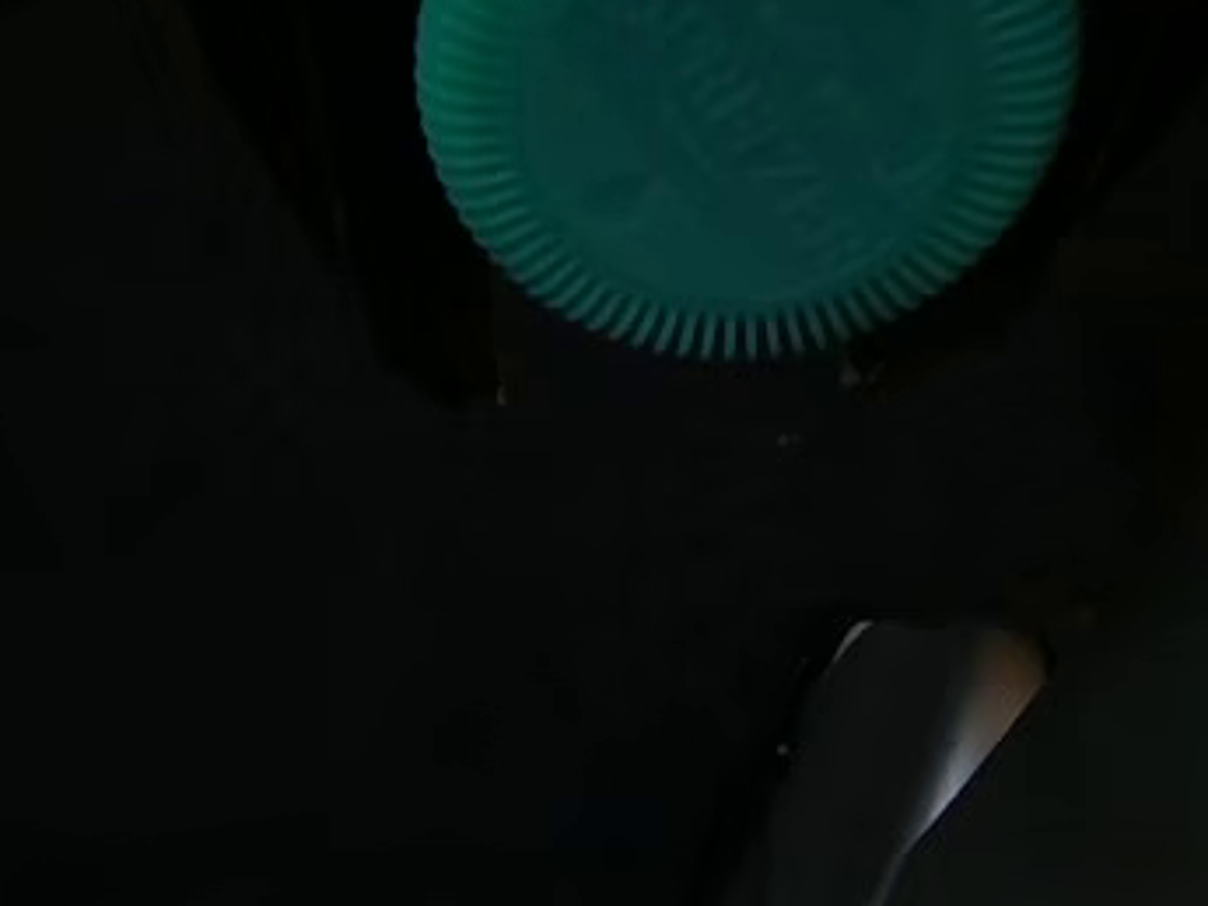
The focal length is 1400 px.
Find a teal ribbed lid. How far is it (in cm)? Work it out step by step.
Location: (744, 47)
Endpoints: (421, 17), (1073, 17)
Span in pixels = 1073 - 421 = 652 px
Actual span ≈ 3.2 cm
Distance = focal length · actual span / span in pixels = 1400 · 3.2 / 652 = 6.9 cm
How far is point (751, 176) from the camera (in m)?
0.070
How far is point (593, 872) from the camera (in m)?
0.567
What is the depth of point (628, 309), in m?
0.076
